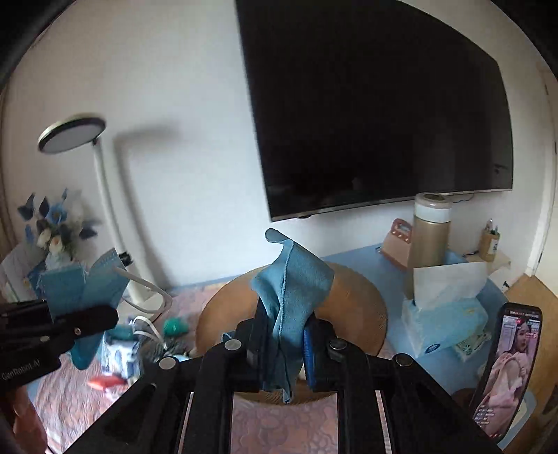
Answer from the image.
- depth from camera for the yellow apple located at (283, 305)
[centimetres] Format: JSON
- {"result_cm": null}
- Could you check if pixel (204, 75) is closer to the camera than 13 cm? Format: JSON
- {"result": false}
